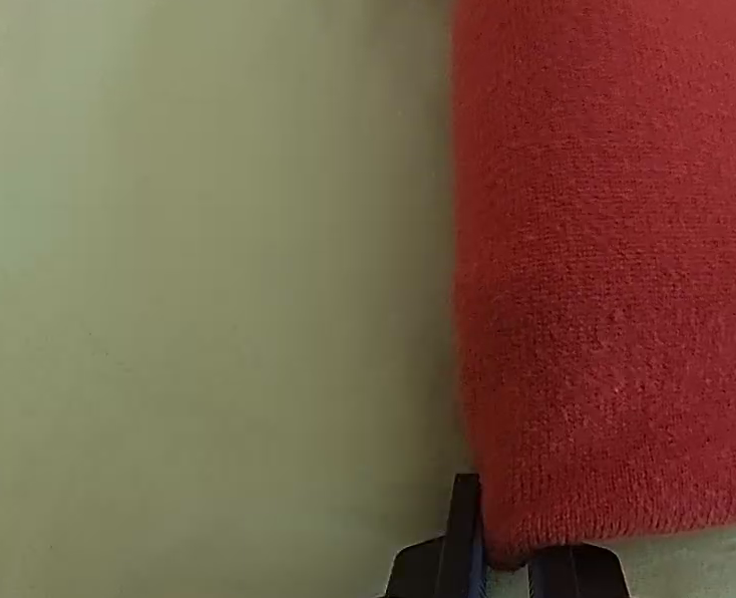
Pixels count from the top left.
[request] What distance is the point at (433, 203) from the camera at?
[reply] around 5.6 in
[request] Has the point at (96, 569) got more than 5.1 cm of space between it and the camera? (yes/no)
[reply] yes
